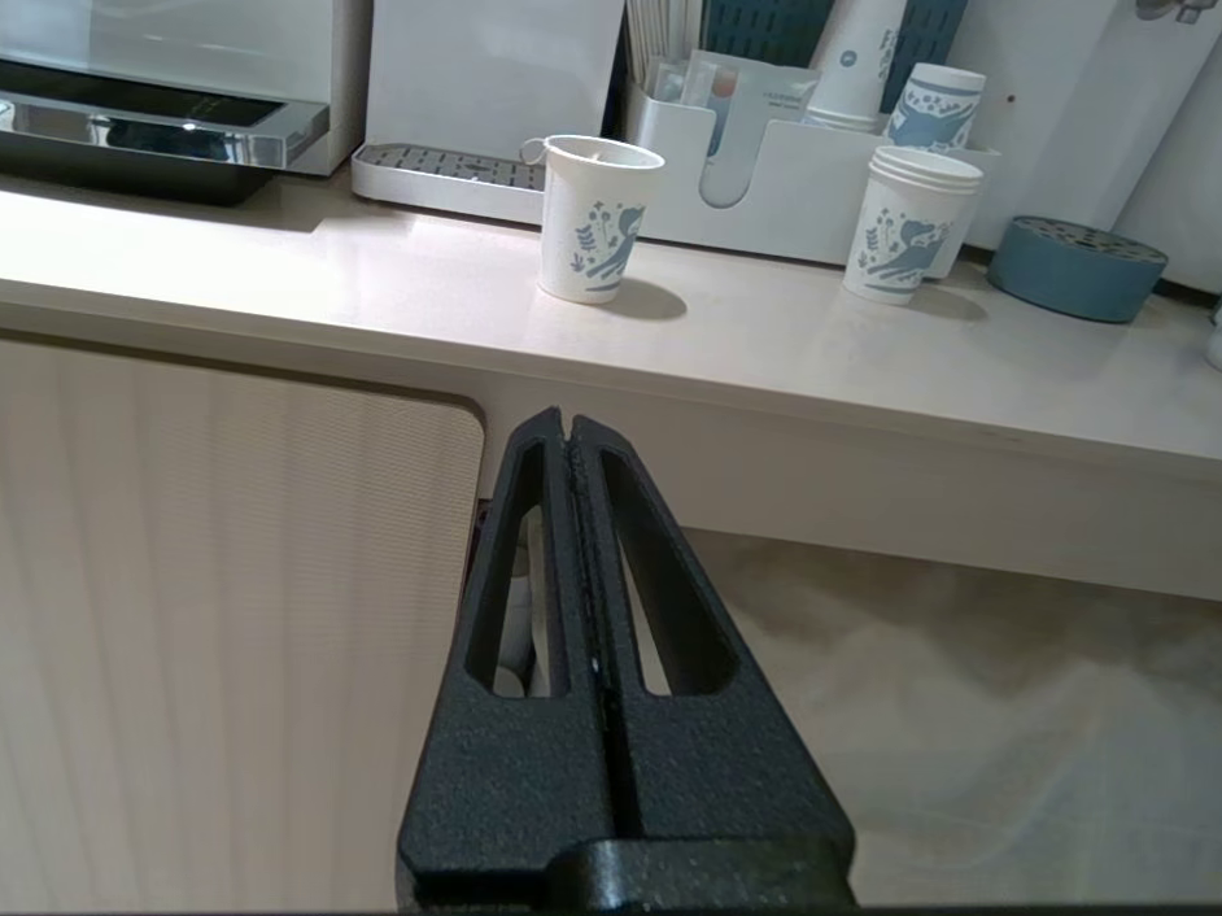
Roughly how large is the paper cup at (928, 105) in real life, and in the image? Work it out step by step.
Real size ≈ 5.5 cm
Endpoints: (900, 97), (971, 119)
Apparent size = √((971 - 900)² + (119 - 97)²) = 74 px
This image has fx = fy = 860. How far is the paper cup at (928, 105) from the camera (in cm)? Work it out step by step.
Distance from the camera = focal length × real size / apparent size = 860 × 5.5 / 74 = 63.9 cm
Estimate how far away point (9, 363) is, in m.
0.483
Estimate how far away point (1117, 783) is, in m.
0.774
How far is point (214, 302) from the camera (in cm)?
47.2
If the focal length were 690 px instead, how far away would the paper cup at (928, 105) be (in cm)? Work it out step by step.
Distance from the camera = focal length × real size / apparent size = 690 × 5.5 / 74 = 51.3 cm
